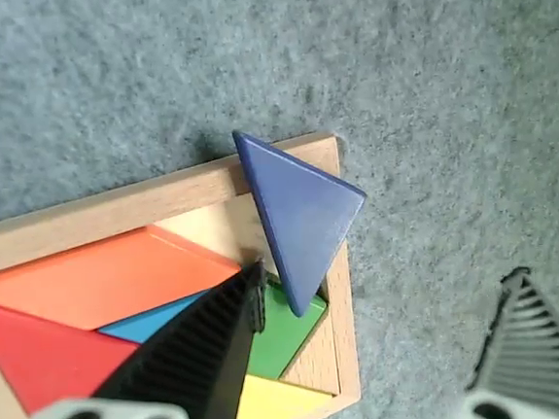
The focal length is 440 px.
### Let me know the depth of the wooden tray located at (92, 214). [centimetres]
11.5 centimetres

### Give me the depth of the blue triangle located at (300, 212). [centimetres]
12.9 centimetres

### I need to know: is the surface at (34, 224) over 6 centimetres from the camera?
yes

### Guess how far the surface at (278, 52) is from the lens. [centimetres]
12.9 centimetres

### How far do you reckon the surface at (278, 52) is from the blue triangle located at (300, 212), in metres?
0.047 metres

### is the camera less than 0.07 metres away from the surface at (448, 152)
no

